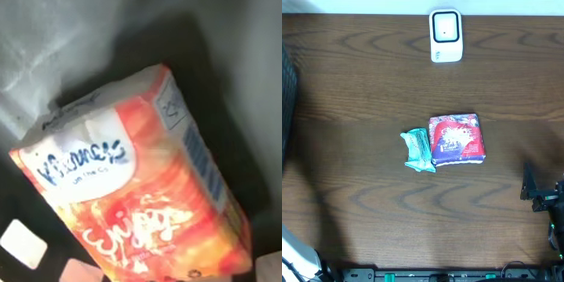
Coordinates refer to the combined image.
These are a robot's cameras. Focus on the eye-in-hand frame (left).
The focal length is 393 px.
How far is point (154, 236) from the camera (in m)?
0.127
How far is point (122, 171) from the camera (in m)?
0.116
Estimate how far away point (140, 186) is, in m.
0.117
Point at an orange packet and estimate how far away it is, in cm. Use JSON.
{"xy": [132, 190], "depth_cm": 11.9}
